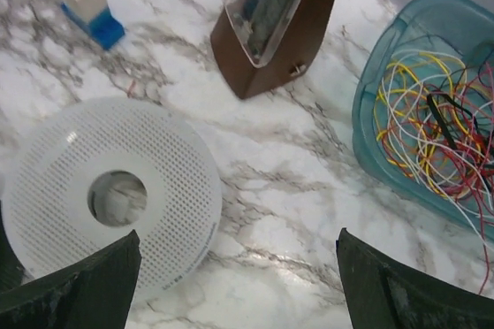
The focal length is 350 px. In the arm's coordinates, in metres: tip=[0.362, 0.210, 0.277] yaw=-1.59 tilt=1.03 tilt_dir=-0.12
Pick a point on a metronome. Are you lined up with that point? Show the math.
Metronome: pixel (269, 30)
Spot straight below the gripper: (209, 246)
Gap right in the image ≈ 0.053 m
Gap up in the image ≈ 0.207 m
Image right, in the arm's axes = (cos(yaw), sin(yaw)) = (cos(-1.59), sin(-1.59)) = (-0.019, -1.000)
Image up, in the arm's axes = (-sin(yaw), cos(yaw)) = (1.000, -0.019)
Move = gap right × image right + gap up × image up = 0.053 × (-0.019, -1.000) + 0.207 × (1.000, -0.019) = (0.206, -0.057) m
New position = tip + move = (0.362, 0.210) + (0.206, -0.057) = (0.568, 0.153) m
Distance to move = √(0.206² + (-0.057)²) = 0.214 m
Lined up (within 0.02 m)? 0.214 ≥ 0.02, so no
